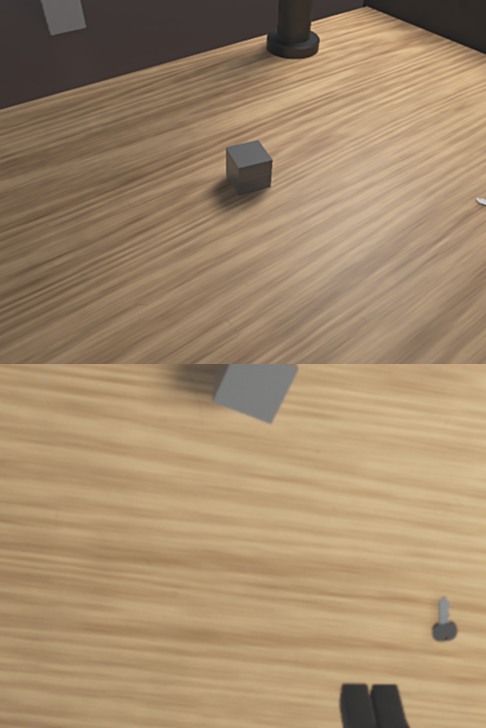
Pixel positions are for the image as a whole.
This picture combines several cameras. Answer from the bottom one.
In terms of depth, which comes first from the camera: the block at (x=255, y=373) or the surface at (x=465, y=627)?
the block at (x=255, y=373)
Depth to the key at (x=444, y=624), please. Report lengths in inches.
22.7 in
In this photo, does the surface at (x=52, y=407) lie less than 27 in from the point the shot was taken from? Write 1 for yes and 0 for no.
1
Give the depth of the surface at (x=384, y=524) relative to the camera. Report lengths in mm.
521 mm
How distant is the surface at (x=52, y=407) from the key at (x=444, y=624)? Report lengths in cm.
34.5 cm
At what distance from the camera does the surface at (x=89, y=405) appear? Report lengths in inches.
18.1 in
